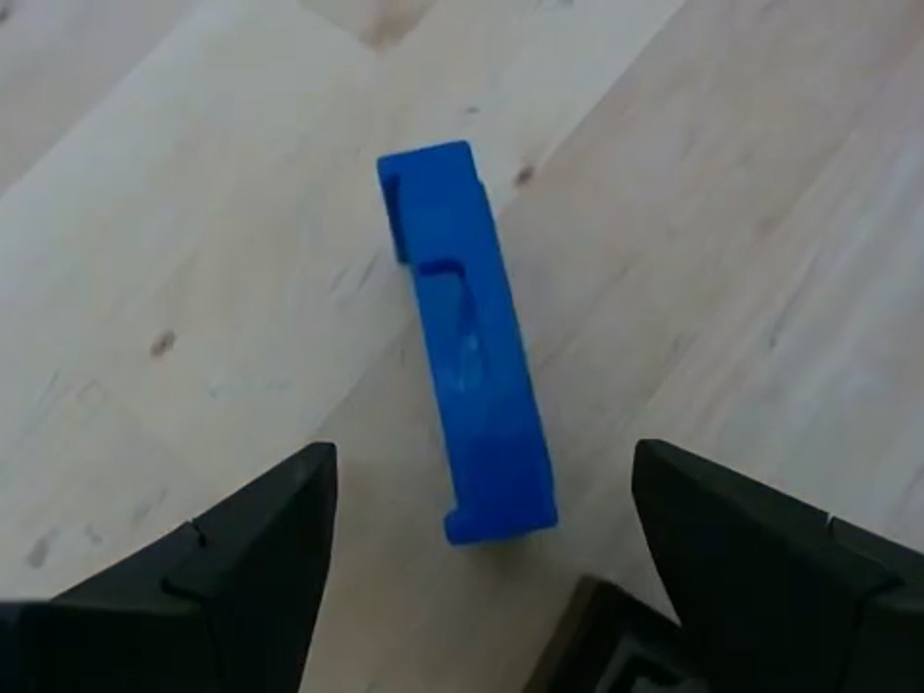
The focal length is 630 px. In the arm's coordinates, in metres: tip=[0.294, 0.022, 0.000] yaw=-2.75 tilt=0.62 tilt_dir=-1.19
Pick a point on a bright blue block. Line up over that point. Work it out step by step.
Bright blue block: at (468, 347)
Spot straight below the gripper: (482, 462)
Offset right in the image ≈ -0.004 m
Offset up in the image ≈ 0.015 m
Image right, in the arm's axes = (cos(yaw), sin(yaw)) = (cos(-2.75), sin(-2.75)) = (-0.924, -0.382)
Image up, in the arm's axes = (-sin(yaw), cos(yaw)) = (0.382, -0.924)
Move = offset right × image right + offset up × image up = -0.004 × (-0.924, -0.382) + 0.015 × (0.382, -0.924) = (0.009, -0.012) m
New position = tip + move = (0.294, 0.022) + (0.009, -0.012) = (0.303, 0.010) m
Distance to move = √(0.009² + (-0.012)²) = 0.015 m
Lined up to begin with (within 0.02 m)? 0.015 < 0.02, so yes
